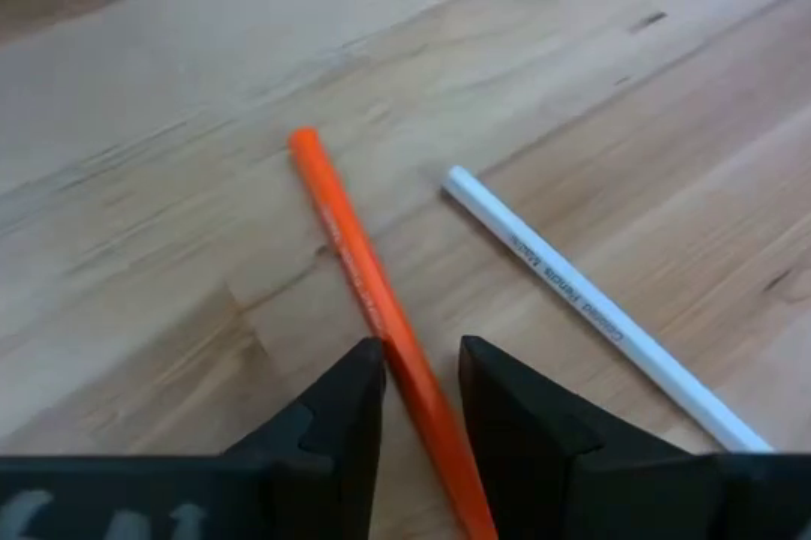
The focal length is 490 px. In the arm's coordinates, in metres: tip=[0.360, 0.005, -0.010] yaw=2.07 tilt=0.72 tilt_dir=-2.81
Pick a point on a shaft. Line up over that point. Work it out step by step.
Shaft: at (404, 360)
Where the gripper would land: (416, 359)
Gap right in the picture ≈ -0.003 m
Gap up in the picture ≈ -0.001 m
Picture right, in the arm's axes = (cos(yaw), sin(yaw)) = (cos(2.07), sin(2.07)) = (-0.479, 0.878)
Picture up, in the arm's axes = (-sin(yaw), cos(yaw)) = (-0.878, -0.479)
Move = gap right * picture right + gap up * picture up = -0.003 * (-0.479, 0.878) + (-0.001) * (-0.878, -0.479) = (0.002, -0.002) m
Goal = tip + move = (0.360, 0.005) + (0.002, -0.002) = (0.362, 0.003) m
Length of the move = sqrt(0.002^2 + (-0.002)^2) = 0.003 m
Lined up before the move (within 0.02 m)? 0.003 < 0.02, so yes
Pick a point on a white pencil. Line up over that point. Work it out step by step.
White pencil: at (590, 308)
Where the gripper would land: (416, 359)
Gap right in the picture ≈ 0.044 m
Gap up in the picture ≈ 0.014 m
Picture right, in the arm's axes = (cos(yaw), sin(yaw)) = (cos(2.07), sin(2.07)) = (-0.479, 0.878)
Picture up, in the arm's axes = (-sin(yaw), cos(yaw)) = (-0.878, -0.479)
Move = gap right * picture right + gap up * picture up = 0.044 * (-0.479, 0.878) + 0.014 * (-0.878, -0.479) = (-0.033, 0.032) m
Goal = tip + move = (0.360, 0.005) + (-0.033, 0.032) = (0.327, 0.037) m
Length of the move = sqrt((-0.033)^2 + 0.032^2) = 0.046 m
Lined up before the move (within 0.02 m)? 0.046 >= 0.02, so no
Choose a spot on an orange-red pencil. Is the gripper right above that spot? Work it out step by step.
Orange-red pencil: at (355, 254)
Where the gripper would land: (416, 359)
Gap right in the picture ≈ -0.014 m
Gap up in the picture ≈ 0.025 m
Picture right, in the arm's axes = (cos(yaw), sin(yaw)) = (cos(2.07), sin(2.07)) = (-0.479, 0.878)
Picture up, in the arm's axes = (-sin(yaw), cos(yaw)) = (-0.878, -0.479)
Move = gap right * picture right + gap up * picture up = -0.014 * (-0.479, 0.878) + 0.025 * (-0.878, -0.479) = (-0.015, -0.024) m
Goal = tip + move = (0.360, 0.005) + (-0.015, -0.024) = (0.345, -0.019) m
Length of the move = sqrt((-0.015)^2 + (-0.024)^2) = 0.028 m
Lined up (within 0.02 m)? 0.028 >= 0.02, so no
